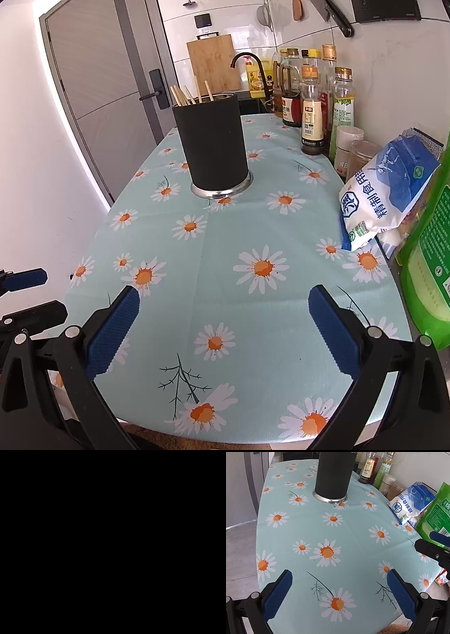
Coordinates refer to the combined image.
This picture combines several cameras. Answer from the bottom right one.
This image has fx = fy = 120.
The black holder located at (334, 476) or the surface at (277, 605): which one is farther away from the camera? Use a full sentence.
Of the pair the black holder located at (334, 476) and the surface at (277, 605), the one farther out is the black holder located at (334, 476).
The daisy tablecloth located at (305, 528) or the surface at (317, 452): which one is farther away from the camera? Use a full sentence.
Of the pair the daisy tablecloth located at (305, 528) and the surface at (317, 452), the one farther out is the surface at (317, 452).
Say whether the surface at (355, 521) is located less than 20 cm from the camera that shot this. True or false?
false
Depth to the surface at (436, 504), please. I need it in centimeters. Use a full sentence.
Looking through the camera, the surface at (436, 504) is about 27.6 cm away.
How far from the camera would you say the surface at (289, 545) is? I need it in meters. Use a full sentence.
From the viewpoint of this photo, the surface at (289, 545) is 0.237 m away.
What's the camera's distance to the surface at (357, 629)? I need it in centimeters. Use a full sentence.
Seen from the camera, the surface at (357, 629) lies at a depth of 15.9 cm.
